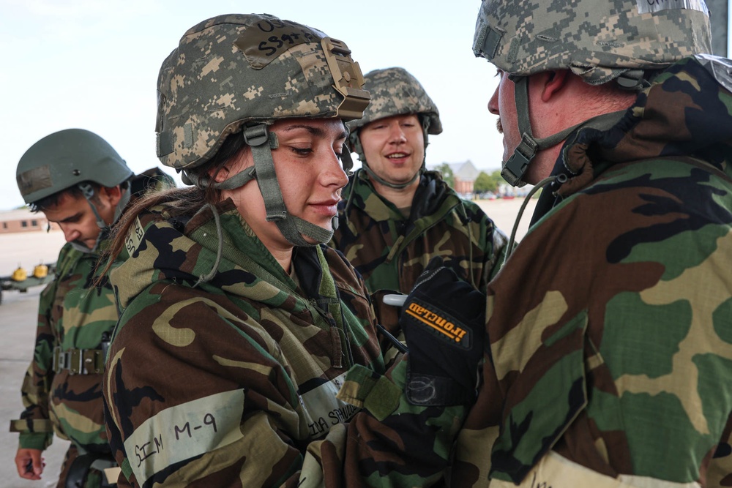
- For this image, determine the depth of the black ironclad glove at (443, 336). Use m. Digits only.
= 1.15
- Looking at this picture, how long is the black glove cuff at (435, 391)? Use m. Digits only.
= 0.09
- Before I go further, how long is the woodland camouflage jacket at (72, 331)? Use m. Digits only.
= 0.62
- need width of the black ironclad glove at (443, 336)
Use m. Digits only.
= 0.10
